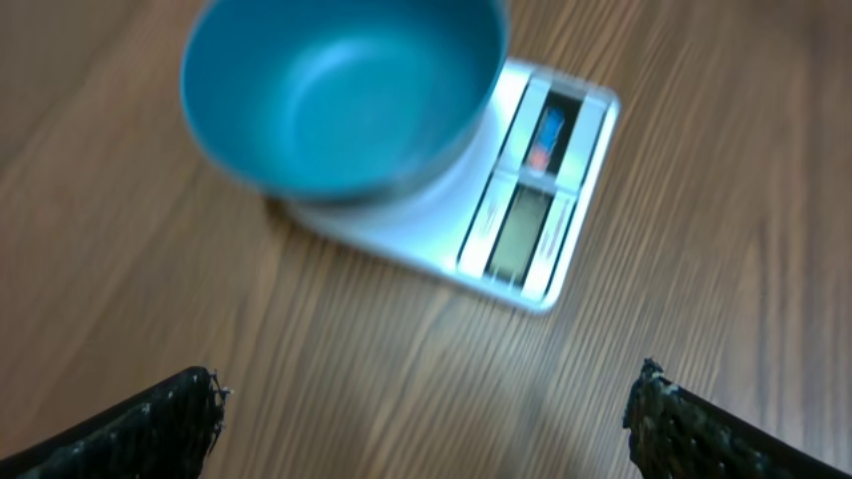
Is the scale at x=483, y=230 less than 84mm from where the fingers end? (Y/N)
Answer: N.
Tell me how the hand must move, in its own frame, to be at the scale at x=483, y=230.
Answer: 34mm right, then 36mm down, then 163mm forward.
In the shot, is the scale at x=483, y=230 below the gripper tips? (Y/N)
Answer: N.
